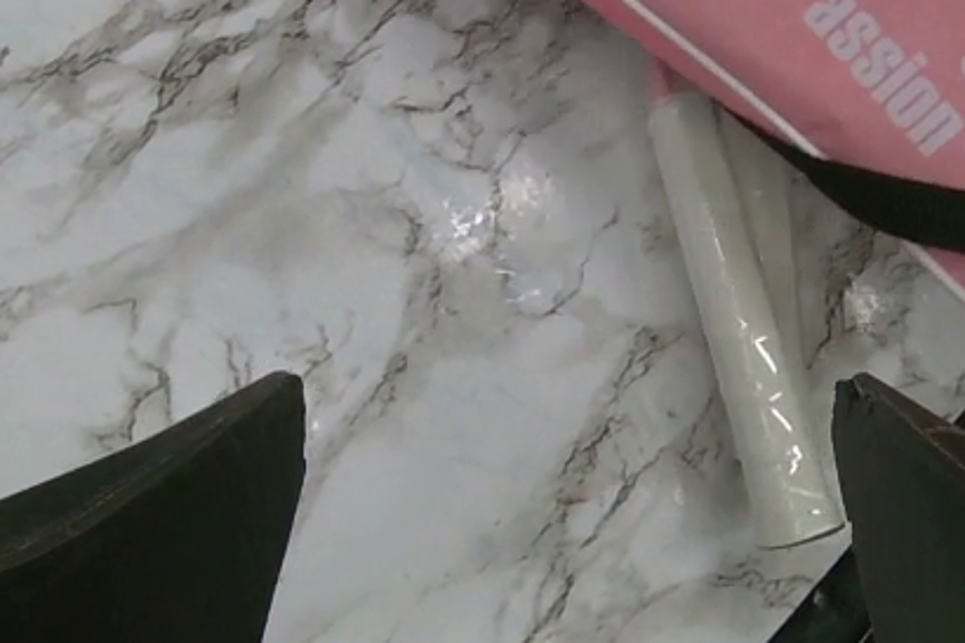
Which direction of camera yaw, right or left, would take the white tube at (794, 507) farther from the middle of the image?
Left
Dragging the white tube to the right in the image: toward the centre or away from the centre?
Away from the centre
